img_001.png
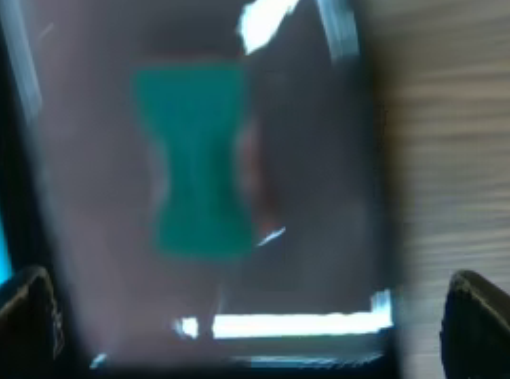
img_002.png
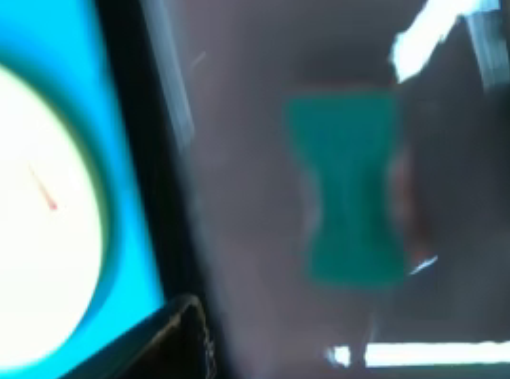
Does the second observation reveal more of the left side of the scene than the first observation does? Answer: Yes
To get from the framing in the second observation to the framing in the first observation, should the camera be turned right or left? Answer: Right
